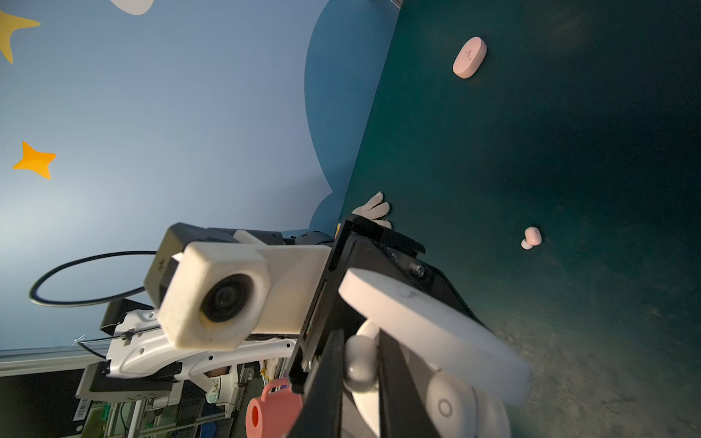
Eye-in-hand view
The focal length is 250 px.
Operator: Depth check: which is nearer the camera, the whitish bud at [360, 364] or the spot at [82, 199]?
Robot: The whitish bud at [360, 364].
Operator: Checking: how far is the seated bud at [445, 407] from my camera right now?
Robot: 74 mm.
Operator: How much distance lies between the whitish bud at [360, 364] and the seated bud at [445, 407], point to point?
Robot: 28 mm.
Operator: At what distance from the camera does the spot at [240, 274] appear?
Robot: 96 mm.
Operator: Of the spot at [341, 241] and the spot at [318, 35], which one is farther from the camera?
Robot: The spot at [318, 35].
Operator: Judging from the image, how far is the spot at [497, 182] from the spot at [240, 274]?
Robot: 374 mm.
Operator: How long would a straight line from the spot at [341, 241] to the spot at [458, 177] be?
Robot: 332 mm.
